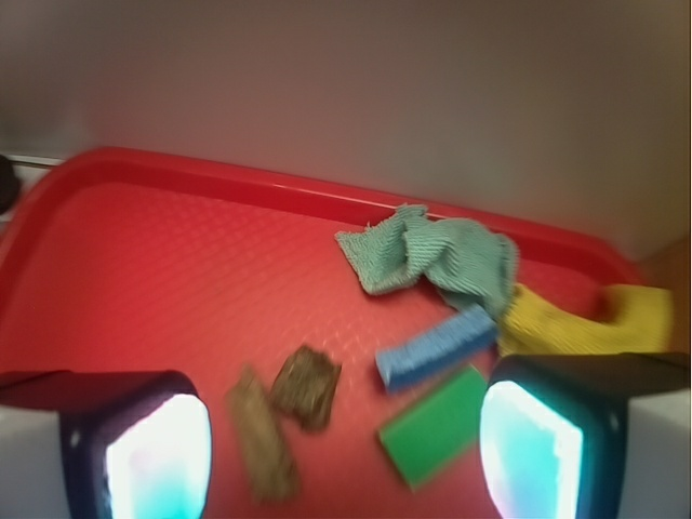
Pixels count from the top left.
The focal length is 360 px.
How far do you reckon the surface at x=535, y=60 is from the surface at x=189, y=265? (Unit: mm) ~216 mm
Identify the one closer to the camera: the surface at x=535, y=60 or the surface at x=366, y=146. The surface at x=535, y=60
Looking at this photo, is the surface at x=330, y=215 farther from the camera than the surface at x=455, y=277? Yes
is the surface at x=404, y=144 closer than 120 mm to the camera No
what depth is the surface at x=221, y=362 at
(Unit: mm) ~199 mm
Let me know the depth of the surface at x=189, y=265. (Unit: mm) ~222 mm
